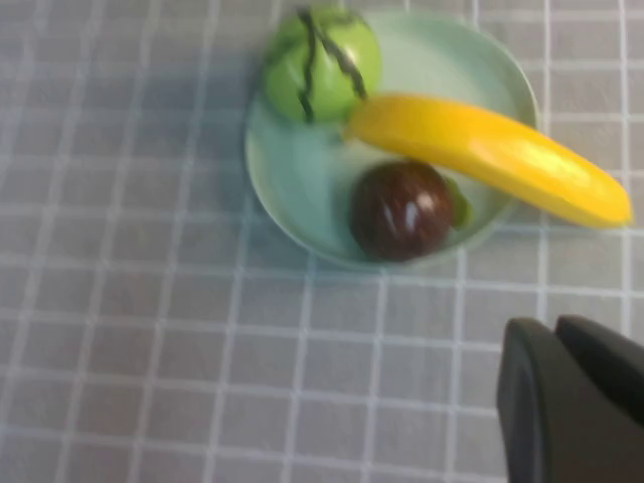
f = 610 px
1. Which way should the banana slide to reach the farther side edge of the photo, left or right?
left
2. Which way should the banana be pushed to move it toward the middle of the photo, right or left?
left
